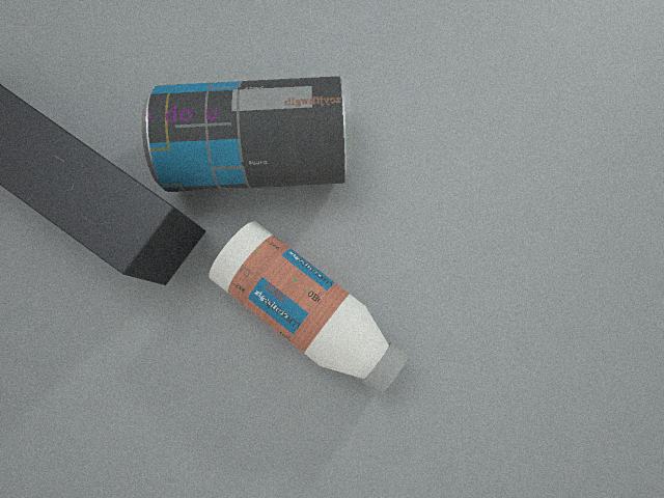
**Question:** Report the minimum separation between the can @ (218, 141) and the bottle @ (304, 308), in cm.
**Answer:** 2.2

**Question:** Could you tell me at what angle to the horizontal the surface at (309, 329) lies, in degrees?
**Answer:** 23

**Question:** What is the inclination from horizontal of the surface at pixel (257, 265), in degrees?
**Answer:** 5

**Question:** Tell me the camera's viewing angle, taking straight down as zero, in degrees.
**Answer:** 9

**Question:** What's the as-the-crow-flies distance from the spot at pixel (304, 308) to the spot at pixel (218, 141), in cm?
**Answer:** 10.8

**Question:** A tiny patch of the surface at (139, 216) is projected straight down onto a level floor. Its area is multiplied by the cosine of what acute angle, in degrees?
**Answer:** 0

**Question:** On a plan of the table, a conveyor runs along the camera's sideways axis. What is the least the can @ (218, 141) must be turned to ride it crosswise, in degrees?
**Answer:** 90

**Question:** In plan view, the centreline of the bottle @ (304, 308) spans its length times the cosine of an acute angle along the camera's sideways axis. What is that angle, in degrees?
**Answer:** 38

